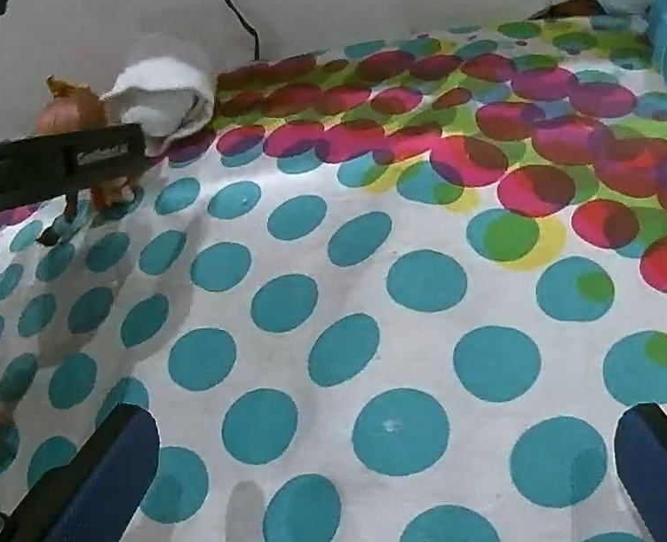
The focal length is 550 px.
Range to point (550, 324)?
5.8 inches.
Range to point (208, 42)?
12.7 inches.
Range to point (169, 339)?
7.4 inches.
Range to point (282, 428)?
6.0 inches.
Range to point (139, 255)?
8.9 inches.
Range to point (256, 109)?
11.0 inches.
